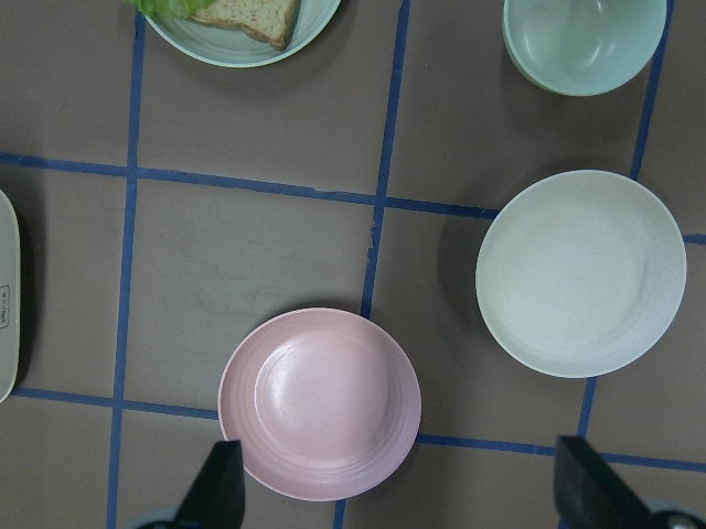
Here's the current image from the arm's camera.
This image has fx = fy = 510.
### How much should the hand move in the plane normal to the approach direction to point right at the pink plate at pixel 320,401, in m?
Aligning the claw with the pink plate at pixel 320,401 in the gripper's own frame takes 0.052 m left and 0.125 m down.

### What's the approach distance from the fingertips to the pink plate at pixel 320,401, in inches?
14.2 in more.

